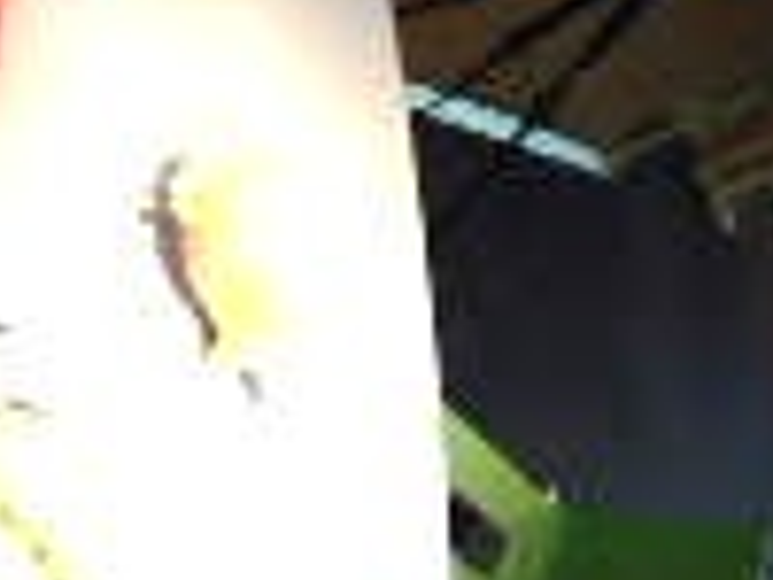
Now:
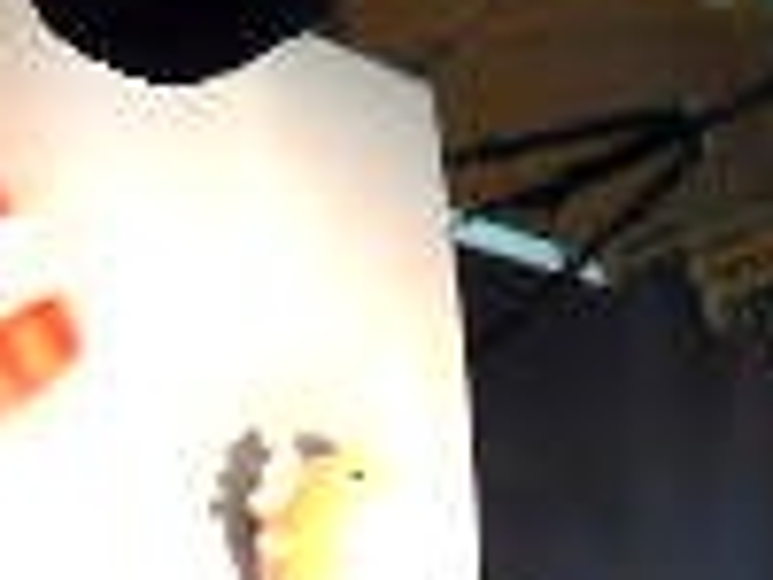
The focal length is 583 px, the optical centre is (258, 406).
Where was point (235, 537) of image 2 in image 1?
[166, 246]
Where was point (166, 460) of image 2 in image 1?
[101, 170]
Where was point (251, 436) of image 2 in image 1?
[182, 155]
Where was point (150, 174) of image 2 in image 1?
out of view
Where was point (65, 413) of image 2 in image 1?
[6, 118]
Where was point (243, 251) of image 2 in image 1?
[176, 7]
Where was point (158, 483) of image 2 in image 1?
[92, 190]
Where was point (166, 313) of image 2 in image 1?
[101, 48]
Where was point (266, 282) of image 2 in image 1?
[198, 32]
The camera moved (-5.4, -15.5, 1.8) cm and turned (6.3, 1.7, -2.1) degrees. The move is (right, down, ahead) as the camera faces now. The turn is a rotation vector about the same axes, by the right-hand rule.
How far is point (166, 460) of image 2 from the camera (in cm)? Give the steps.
Match in image 1: (101, 170)
Lens distortion: too large to triangulate
Depth by eye ≈ 35.0 cm
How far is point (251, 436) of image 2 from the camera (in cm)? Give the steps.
Match in image 1: (182, 155)
Lens distortion: too large to triangulate
Depth by eye ≈ 38.1 cm
